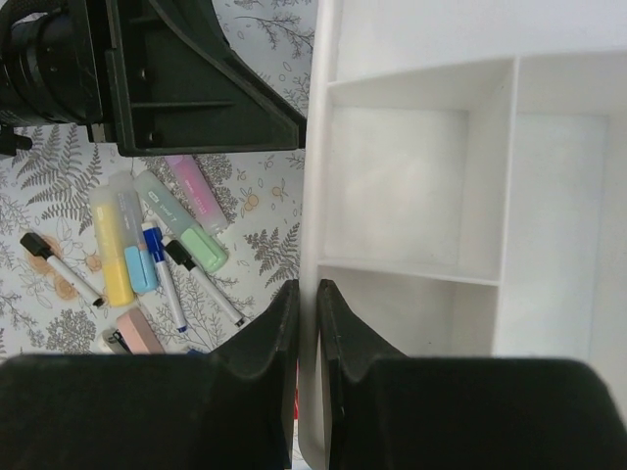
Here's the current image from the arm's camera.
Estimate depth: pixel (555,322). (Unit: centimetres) 16.9 centimeters
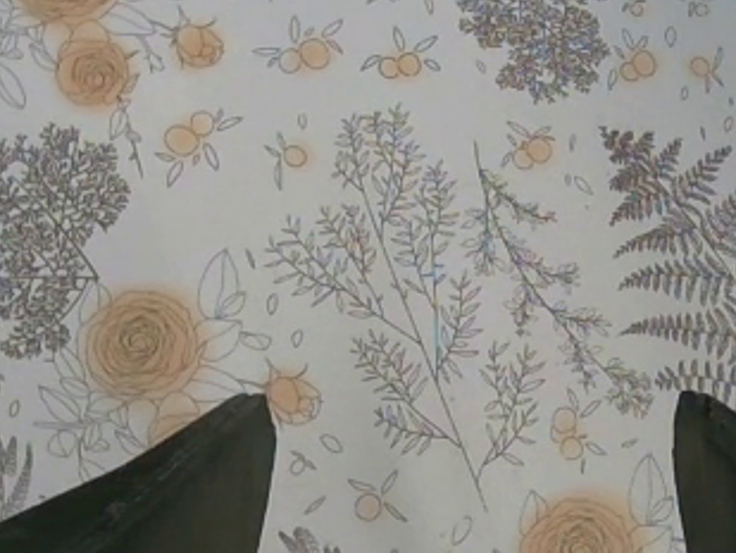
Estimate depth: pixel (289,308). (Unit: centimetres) 34.5 centimeters
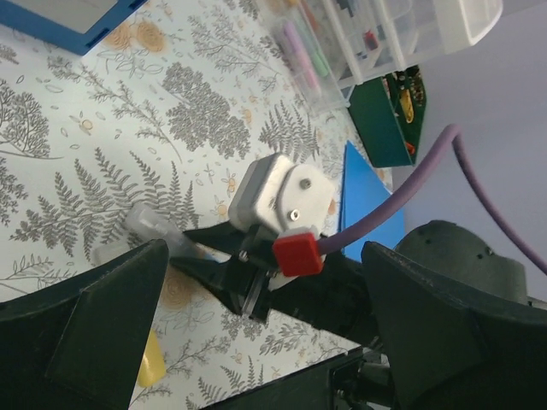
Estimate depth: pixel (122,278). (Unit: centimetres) 10.5 centimeters
